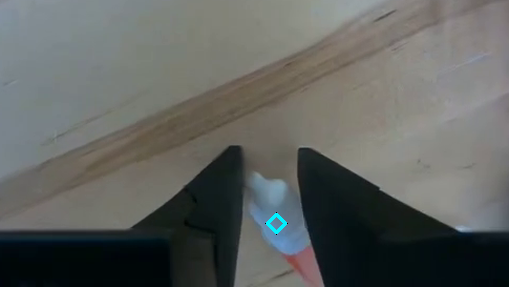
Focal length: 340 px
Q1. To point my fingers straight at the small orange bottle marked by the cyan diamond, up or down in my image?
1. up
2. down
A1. 2

